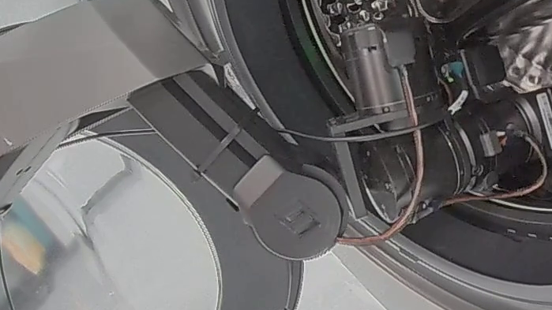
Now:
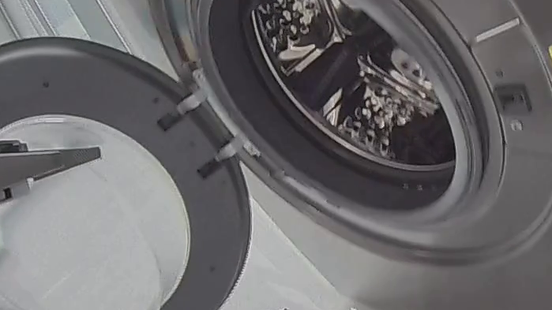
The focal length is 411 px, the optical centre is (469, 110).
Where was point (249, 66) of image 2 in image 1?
[293, 59]
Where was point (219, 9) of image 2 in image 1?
out of view
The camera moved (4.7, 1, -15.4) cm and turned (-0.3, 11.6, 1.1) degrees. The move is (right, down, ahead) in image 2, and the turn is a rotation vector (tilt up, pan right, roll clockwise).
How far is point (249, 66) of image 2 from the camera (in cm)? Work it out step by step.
Match in image 1: (293, 59)
Lens distortion: too large to triangulate
Depth by eye ≈ 44.7 cm
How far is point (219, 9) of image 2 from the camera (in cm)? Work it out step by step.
Match in image 1: out of view, so can't triangulate
Depth by eye ≈ 35.6 cm
